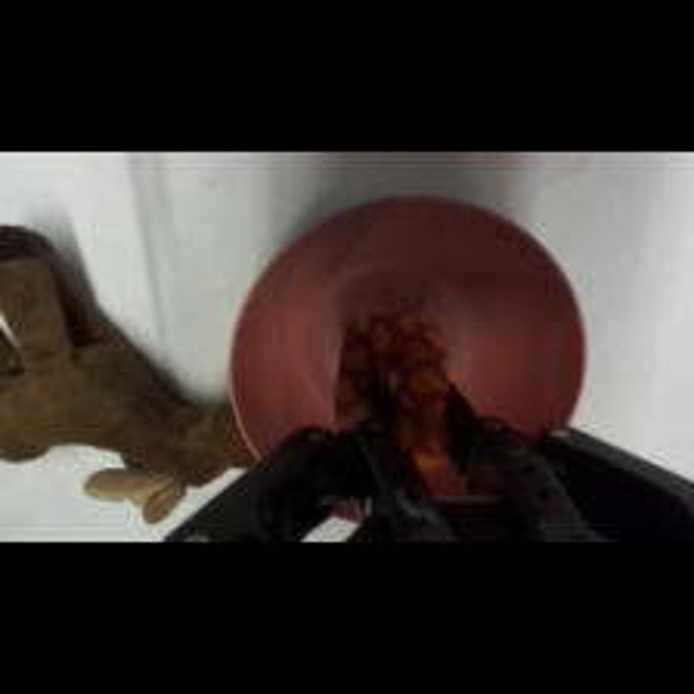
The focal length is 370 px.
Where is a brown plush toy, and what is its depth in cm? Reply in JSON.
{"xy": [79, 395], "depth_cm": 20.2}
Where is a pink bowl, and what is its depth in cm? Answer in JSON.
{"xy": [512, 311], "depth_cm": 20.9}
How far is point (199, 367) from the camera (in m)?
0.251
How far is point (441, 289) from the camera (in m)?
0.229
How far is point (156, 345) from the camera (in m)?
0.246
